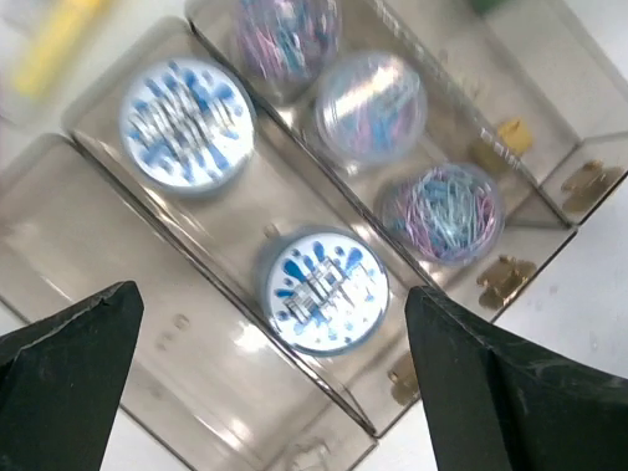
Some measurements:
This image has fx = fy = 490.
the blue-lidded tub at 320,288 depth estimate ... 9.5 inches
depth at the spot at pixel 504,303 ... 11.0 inches
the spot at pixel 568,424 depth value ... 2.6 inches
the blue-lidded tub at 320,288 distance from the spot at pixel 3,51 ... 9.0 inches
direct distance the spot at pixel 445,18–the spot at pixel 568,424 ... 12.4 inches
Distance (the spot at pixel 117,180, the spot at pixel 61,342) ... 8.2 inches
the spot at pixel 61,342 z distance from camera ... 3.9 inches
